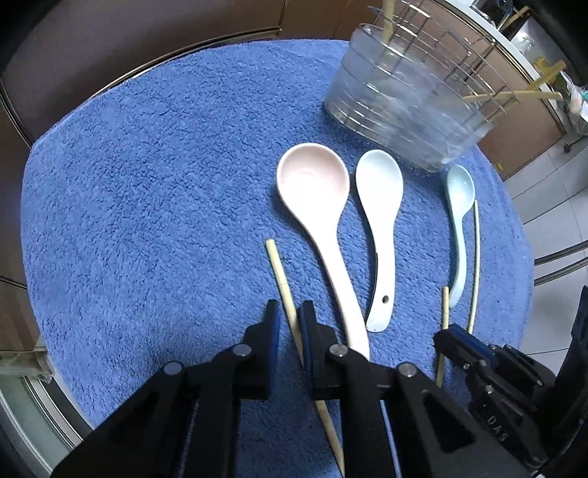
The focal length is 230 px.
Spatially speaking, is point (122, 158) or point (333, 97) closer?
point (122, 158)

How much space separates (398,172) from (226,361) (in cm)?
17.2

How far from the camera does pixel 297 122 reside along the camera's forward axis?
172 millimetres

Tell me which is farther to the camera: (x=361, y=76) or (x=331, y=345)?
(x=361, y=76)

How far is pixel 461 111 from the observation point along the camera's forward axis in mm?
112

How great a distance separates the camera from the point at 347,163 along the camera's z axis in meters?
0.17

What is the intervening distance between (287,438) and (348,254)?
124 mm

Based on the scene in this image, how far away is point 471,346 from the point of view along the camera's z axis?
4.36 inches

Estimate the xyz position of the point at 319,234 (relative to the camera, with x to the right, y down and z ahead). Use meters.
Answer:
(0.017, -0.008, 0.133)

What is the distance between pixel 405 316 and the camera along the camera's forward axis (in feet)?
0.46

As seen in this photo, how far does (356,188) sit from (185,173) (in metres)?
0.12

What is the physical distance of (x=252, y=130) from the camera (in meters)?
0.16

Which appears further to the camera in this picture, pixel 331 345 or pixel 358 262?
pixel 358 262

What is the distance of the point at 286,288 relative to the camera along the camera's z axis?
125 mm

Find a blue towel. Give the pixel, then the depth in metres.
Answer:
(146,202), 0.122 metres

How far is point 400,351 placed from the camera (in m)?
0.13

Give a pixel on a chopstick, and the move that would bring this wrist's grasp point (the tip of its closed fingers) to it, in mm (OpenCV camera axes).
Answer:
(280,279), offset (-5, -17, -5)

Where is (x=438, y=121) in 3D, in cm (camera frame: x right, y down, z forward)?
(11.8, -10.1, 13.0)

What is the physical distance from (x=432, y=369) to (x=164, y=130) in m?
0.28
